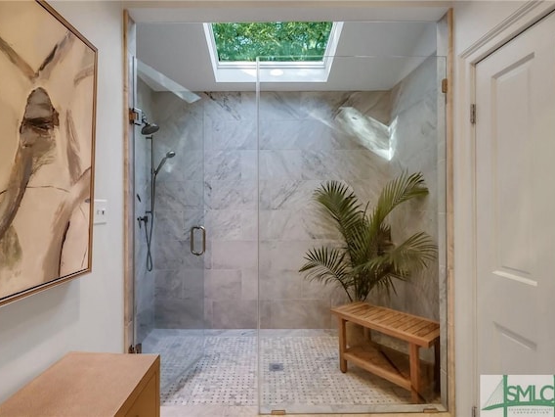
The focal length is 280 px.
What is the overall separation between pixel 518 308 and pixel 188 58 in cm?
271

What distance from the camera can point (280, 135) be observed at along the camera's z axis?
2.19m

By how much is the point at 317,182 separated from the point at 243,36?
4.95ft

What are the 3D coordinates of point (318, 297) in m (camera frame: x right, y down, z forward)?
(0.30, 0.66, 2.13)

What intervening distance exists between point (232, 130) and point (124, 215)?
1588 millimetres

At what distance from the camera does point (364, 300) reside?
203 cm

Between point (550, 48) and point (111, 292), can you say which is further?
point (111, 292)

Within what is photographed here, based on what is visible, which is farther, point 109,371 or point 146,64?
point 146,64

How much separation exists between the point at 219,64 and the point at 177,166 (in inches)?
42.9

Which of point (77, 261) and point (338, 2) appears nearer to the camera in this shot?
point (77, 261)

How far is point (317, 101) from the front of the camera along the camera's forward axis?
216cm

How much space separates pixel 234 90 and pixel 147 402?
8.91 feet

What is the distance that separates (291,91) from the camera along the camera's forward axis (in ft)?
7.15

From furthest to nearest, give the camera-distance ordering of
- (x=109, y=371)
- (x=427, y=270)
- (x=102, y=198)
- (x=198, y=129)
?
(x=198, y=129) > (x=427, y=270) > (x=102, y=198) > (x=109, y=371)

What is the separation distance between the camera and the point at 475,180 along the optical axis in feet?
5.12

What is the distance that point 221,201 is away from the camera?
2.93 m

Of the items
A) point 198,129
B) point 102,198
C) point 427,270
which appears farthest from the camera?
point 198,129

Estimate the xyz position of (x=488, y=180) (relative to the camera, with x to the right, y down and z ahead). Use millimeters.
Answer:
(1054, -140, 1462)

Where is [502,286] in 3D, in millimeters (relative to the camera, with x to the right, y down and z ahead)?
(1064, 368, 1383)

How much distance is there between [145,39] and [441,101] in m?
2.14

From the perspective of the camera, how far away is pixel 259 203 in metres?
2.18

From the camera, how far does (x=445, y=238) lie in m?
1.79

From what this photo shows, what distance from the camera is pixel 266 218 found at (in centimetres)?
220
